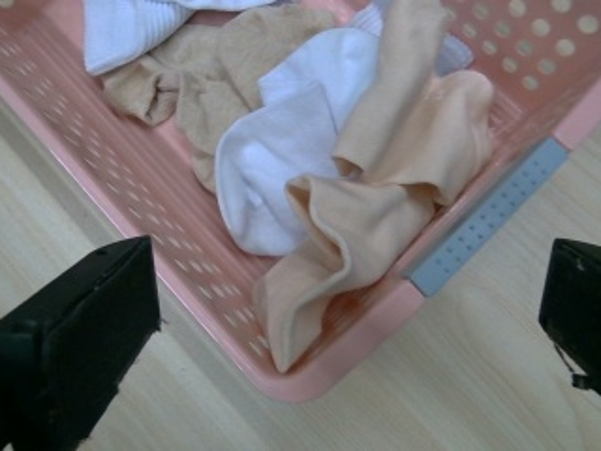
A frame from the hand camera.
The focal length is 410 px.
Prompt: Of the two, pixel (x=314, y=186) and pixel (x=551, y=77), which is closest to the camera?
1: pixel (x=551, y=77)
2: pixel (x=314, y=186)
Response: 2

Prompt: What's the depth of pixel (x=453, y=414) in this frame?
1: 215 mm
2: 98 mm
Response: 1

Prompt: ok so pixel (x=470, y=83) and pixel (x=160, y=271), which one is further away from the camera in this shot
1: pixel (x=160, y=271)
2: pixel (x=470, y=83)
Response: 2

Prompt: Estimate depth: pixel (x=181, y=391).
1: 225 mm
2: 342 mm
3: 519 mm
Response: 1

